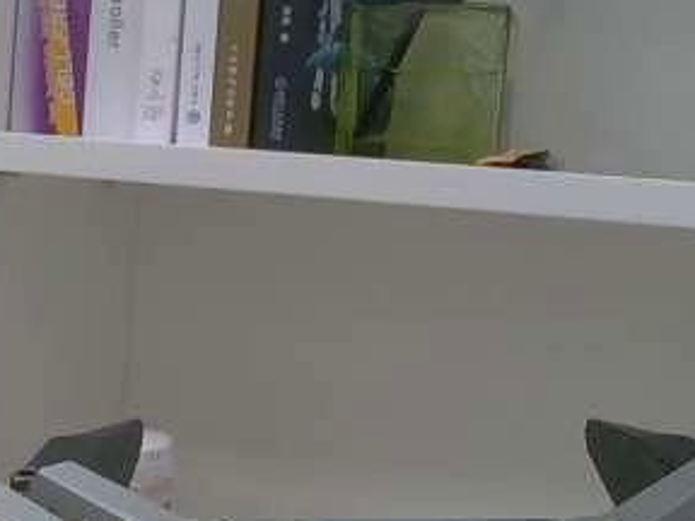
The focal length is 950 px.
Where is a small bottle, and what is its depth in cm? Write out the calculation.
Pixel: (423, 61)
Edges: (345, 50), (504, 61)
Size in the image = √((504 − 345)² + (61 − 50)²) = 159 px
Real size ≈ 8.4 cm
Distance = focal length × real size / size in the image = 950 × 8.4 / 159 = 50.2 cm
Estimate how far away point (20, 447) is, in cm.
53.5
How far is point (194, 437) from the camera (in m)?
0.658
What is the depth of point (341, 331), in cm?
63.3
